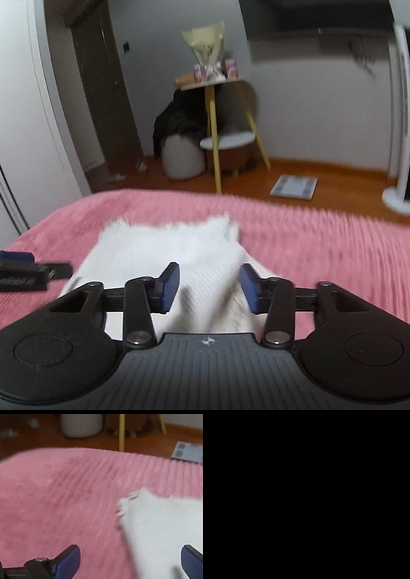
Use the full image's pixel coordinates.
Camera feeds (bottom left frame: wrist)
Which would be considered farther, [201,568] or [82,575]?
[82,575]

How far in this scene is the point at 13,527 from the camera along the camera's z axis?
0.290 metres

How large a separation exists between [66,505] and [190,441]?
145.7 cm

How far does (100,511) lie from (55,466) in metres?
0.148

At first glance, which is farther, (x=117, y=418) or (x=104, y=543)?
(x=117, y=418)

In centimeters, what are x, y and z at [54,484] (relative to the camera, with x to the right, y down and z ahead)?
(-7.5, -1.9, 35.1)

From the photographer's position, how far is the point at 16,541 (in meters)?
0.272

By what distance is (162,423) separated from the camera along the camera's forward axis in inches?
62.72

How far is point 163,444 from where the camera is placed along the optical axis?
1.519 m

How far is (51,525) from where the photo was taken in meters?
0.287

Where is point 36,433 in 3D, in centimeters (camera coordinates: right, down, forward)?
(-63.3, -58.9, 197.9)

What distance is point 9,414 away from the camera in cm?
252.6

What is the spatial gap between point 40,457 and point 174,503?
0.956 feet

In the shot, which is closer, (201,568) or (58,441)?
(201,568)

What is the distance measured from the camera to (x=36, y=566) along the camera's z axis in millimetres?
98

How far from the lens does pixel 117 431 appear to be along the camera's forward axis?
5.326ft

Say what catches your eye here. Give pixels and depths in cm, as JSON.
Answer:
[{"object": "pink bed", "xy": [11, 513], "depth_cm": 31.2}]

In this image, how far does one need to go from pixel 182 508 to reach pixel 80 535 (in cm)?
12.9
